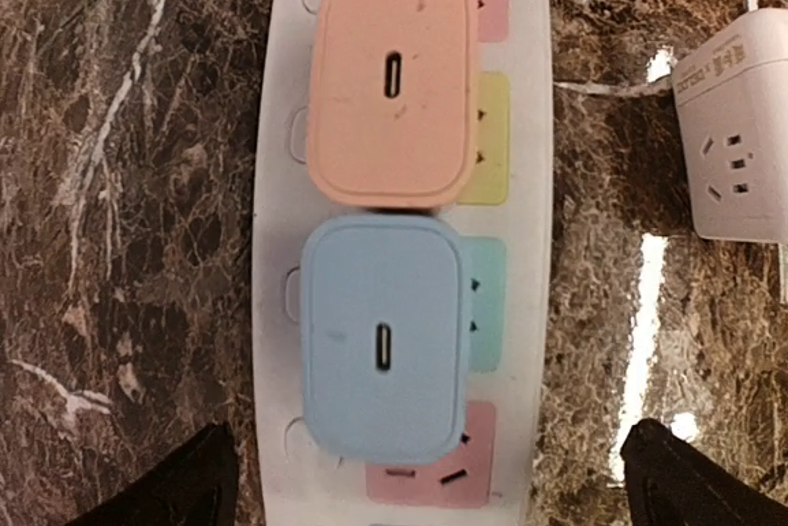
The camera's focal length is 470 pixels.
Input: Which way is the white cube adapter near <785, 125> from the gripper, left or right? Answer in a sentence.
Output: Measured against the claw, the white cube adapter near <785, 125> lies right.
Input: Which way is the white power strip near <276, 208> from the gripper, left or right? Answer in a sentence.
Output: Measured against the claw, the white power strip near <276, 208> lies left.
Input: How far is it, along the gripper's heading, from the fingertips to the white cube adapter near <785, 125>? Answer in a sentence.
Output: The forward offset of the white cube adapter near <785, 125> from the gripper's fingertips along the gripper's pointing direction is 2.3cm.
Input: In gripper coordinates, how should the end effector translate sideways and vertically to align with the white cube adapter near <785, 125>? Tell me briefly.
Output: It's 8.0cm right and 7.0cm up in the gripper's frame.
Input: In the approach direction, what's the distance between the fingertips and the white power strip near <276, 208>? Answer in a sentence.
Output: The approach depth from the fingertips to the white power strip near <276, 208> is about 4.4cm.
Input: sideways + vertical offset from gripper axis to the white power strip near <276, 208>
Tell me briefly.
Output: Move the gripper 4.1cm left and 3.9cm up.
